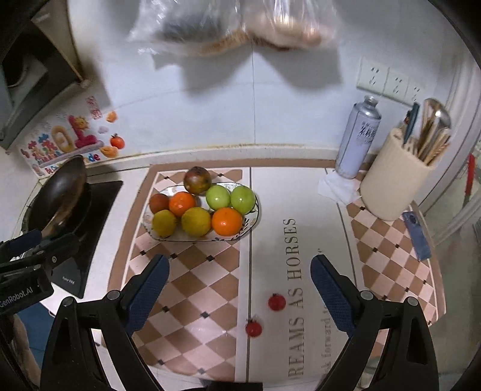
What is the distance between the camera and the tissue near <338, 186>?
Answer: Roughly 17.8 in
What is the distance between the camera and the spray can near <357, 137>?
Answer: Roughly 14.7 in
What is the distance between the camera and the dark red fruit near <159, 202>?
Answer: Roughly 15.8 in
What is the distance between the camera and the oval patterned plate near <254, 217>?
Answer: Roughly 15.7 in
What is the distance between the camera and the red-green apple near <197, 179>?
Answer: Roughly 15.7 in
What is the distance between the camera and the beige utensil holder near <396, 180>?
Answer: Roughly 12.0 in
